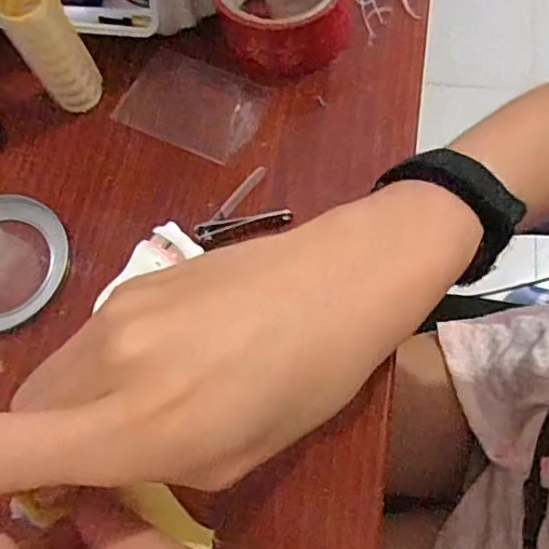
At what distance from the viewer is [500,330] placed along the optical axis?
0.57 m

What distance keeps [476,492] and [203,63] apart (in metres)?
0.40

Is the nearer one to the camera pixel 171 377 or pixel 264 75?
pixel 171 377

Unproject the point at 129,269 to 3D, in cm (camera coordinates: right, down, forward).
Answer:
(-8.4, -0.2, 37.4)

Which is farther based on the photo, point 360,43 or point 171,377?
point 360,43

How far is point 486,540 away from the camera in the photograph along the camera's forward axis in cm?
46.8

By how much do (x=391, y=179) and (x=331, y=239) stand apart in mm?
58

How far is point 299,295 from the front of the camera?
0.595 feet

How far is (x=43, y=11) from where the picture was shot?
366 mm

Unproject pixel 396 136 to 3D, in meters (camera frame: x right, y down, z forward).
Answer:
(0.083, -0.091, 0.403)

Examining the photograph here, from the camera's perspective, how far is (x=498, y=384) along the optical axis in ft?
1.67

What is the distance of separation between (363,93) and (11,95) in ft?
0.80

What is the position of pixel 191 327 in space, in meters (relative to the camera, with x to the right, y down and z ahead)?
(-0.021, 0.014, 0.164)

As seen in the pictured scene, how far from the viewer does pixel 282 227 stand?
38.6 centimetres

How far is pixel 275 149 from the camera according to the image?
41.0 centimetres

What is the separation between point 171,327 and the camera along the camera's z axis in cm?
16.2

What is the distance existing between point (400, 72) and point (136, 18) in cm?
18.7

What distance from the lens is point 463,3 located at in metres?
1.73

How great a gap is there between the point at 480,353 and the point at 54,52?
42.5 centimetres

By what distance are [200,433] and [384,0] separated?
1.257 feet
